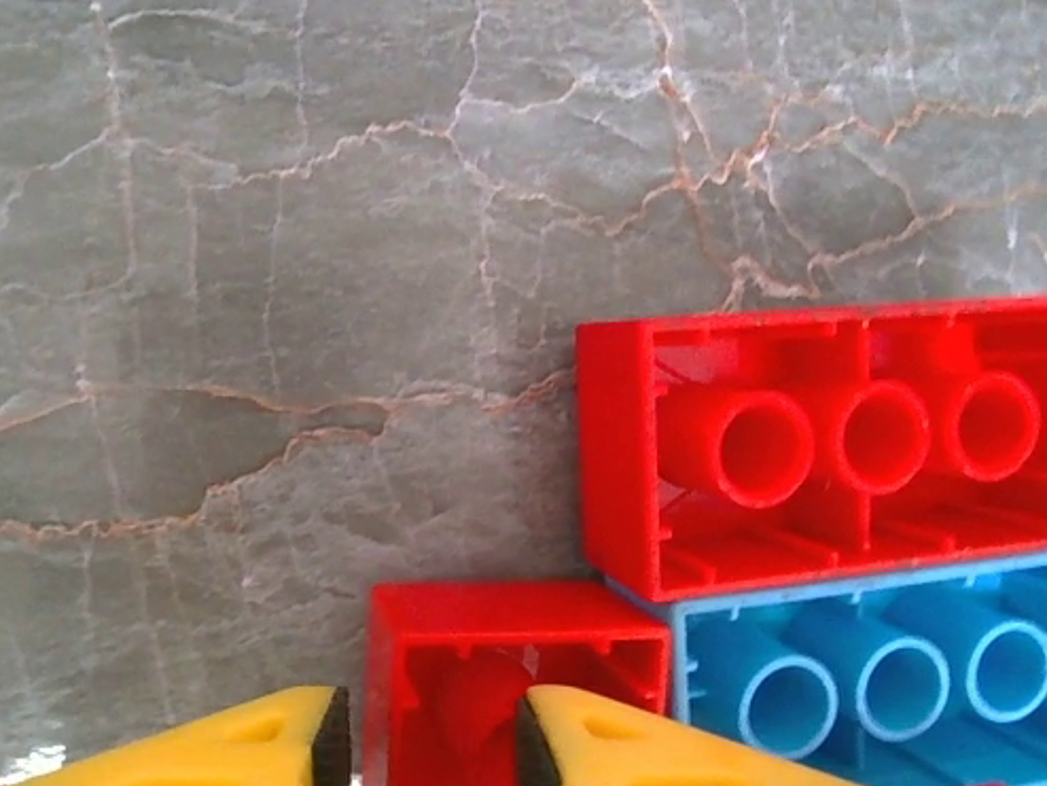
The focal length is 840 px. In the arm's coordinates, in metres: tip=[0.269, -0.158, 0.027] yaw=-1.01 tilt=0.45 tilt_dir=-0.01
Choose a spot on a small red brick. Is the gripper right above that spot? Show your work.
Small red brick: pixel (484, 755)
Spot straight below the gripper: (430, 725)
Gap right in the picture ≈ 0.006 m
Gap up in the picture ≈ -0.002 m
Picture right, in the arm's axes = (cos(yaw), sin(yaw)) = (cos(-1.01), sin(-1.01)) = (0.532, -0.847)
Picture up, in the arm's axes = (-sin(yaw), cos(yaw)) = (0.847, 0.532)
Move = gap right · picture right + gap up · picture up = 0.006 · (0.532, -0.847) + (-0.002) · (0.847, 0.532) = (0.001, -0.006) m
New position = tip + move = (0.269, -0.158) + (0.001, -0.006) = (0.270, -0.164) m
Length of the move = √(0.001² + (-0.006)²) = 0.006 m
Lined up (within 0.02 m)? 0.006 < 0.02, so yes
